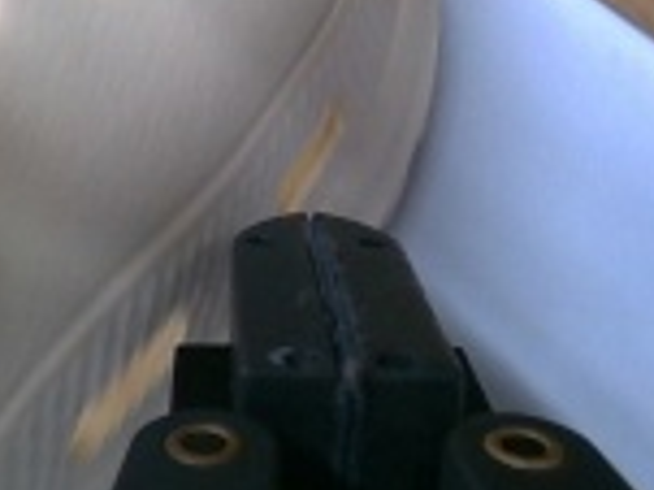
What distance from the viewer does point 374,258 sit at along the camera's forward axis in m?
0.095

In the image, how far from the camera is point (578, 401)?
0.139 meters

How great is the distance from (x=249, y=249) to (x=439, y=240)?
0.057 meters

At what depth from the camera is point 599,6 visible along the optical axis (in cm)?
16.7

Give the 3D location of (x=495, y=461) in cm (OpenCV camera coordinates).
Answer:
(1.2, 1.6, 7.1)

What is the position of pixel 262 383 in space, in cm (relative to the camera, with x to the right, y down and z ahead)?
(-0.5, 1.1, 7.6)

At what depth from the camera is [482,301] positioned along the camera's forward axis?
0.145 meters

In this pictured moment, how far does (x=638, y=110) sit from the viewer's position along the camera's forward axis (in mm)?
158

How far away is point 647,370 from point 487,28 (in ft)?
0.206

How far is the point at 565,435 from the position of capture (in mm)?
75

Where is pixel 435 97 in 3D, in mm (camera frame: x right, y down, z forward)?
(17, -25, 159)

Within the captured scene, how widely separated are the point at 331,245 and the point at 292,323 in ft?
0.053

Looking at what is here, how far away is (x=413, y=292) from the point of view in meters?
0.090

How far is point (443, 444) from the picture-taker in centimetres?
7.5

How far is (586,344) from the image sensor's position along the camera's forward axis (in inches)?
5.61
